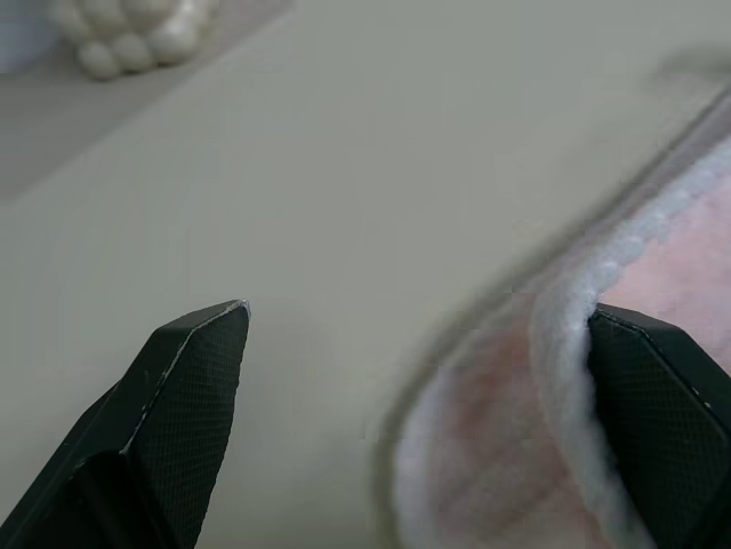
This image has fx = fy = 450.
A straight line from the surface at (508,229) to the surface at (479,311) would be 3.4 cm long.
Of the pair the surface at (479,311) and the surface at (691,350), the one farther out is the surface at (479,311).
The surface at (508,229) sits 15.4 cm from the camera.
Of the surface at (501,399) and the surface at (595,479), the shallower in depth is the surface at (595,479).
The surface at (628,514) appears at a camera distance of 7.2 cm.
The distance from the camera to the surface at (427,315) is 14.3 cm.
